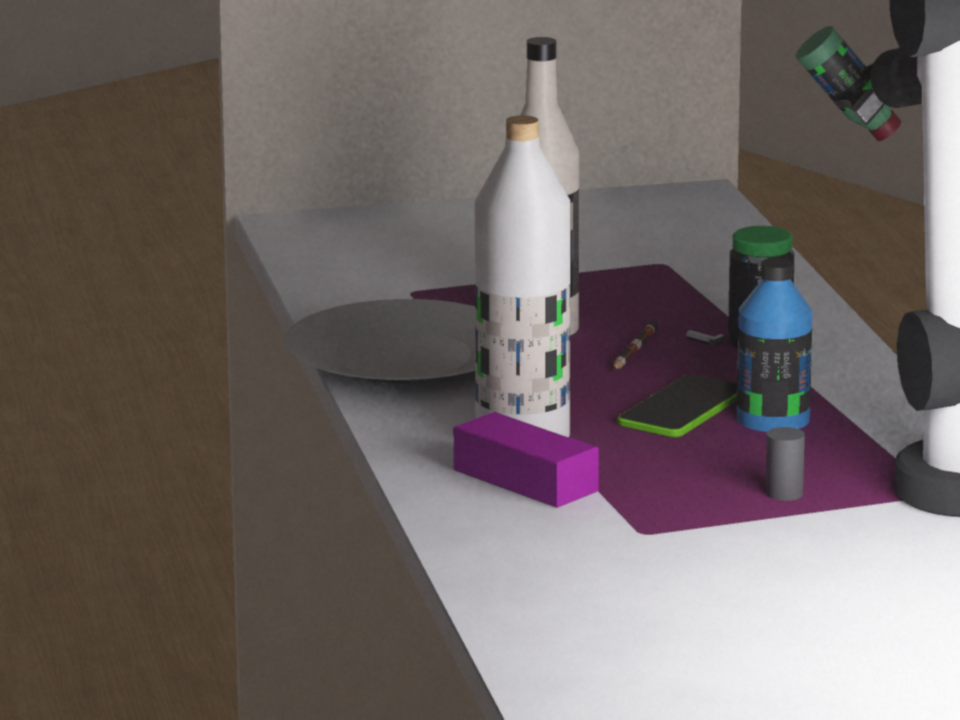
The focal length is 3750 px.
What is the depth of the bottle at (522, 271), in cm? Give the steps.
Physical span ≈ 28.4 cm
Edges: (522, 115), (522, 420)
Span in pixels = 420 - 115 = 305 px
Depth = focal length * physical span / span in pixels = 3750 * 28.4 / 305 = 349.2 cm
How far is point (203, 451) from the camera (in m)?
5.64
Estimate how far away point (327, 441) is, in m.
4.28
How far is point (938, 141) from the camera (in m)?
3.28
